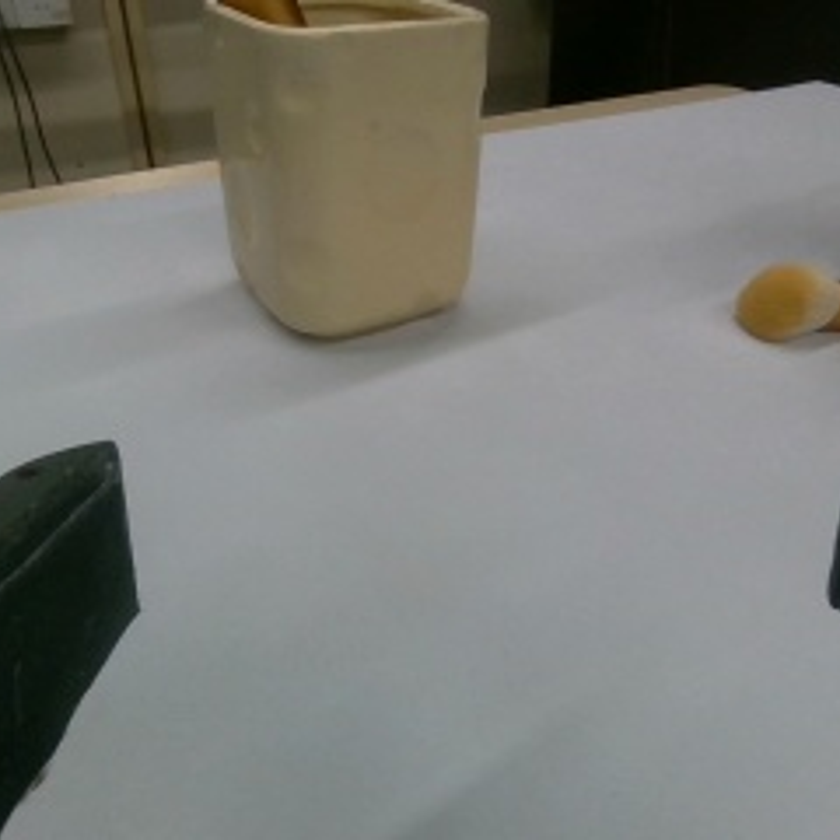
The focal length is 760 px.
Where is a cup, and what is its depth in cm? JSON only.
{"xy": [351, 92], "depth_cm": 23.4}
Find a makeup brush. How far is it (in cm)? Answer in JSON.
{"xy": [796, 302], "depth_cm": 28.7}
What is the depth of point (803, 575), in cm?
20.0
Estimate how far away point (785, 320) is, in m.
0.289
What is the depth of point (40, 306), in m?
0.310
